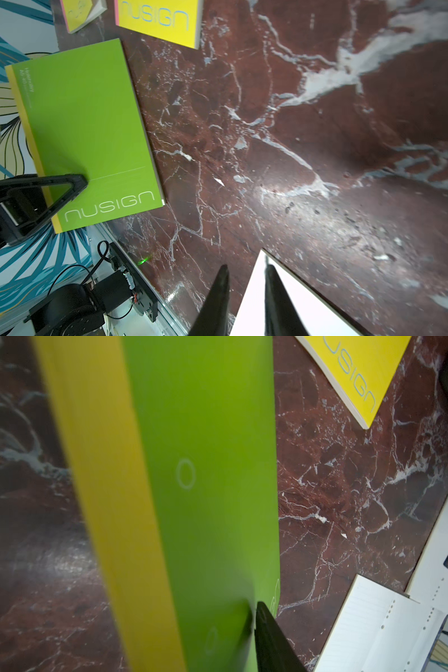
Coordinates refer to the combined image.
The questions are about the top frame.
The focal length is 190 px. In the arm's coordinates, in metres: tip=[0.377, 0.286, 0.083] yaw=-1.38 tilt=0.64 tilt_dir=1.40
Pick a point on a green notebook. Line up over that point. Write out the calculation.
Green notebook: at (89, 120)
Going straight down, the gripper lands at: (299, 214)
Error right in the picture ≈ -0.272 m
Error up in the picture ≈ 0.061 m
Picture right, in the arm's axes = (cos(yaw), sin(yaw)) = (cos(-1.38), sin(-1.38)) = (0.190, -0.982)
Picture up, in the arm's axes = (-sin(yaw), cos(yaw)) = (0.982, 0.190)
Move = error right × picture right + error up × picture up = -0.272 × (0.190, -0.982) + 0.061 × (0.982, 0.190) = (0.008, 0.279) m
Target = tip + move = (0.377, 0.286) + (0.008, 0.279) = (0.385, 0.565) m
Distance to move = √(0.008² + 0.279²) = 0.279 m
Lined up before moving (within 0.02 m)? 0.279 ≥ 0.02, so no
